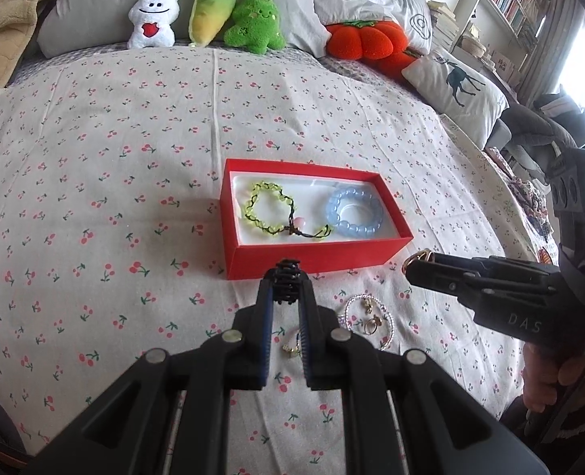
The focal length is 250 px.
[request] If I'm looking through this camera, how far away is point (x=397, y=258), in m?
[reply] Approximately 0.281 meters.
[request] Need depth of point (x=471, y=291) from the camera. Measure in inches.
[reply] Roughly 4.4 inches.
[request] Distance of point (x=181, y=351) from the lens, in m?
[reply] The depth is 0.158 meters.
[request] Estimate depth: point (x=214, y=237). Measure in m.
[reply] Roughly 0.221 meters from the viewpoint.
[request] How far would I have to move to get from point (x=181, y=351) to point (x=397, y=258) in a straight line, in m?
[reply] About 0.249 meters, straight-line.
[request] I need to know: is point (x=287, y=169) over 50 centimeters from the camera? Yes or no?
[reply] no
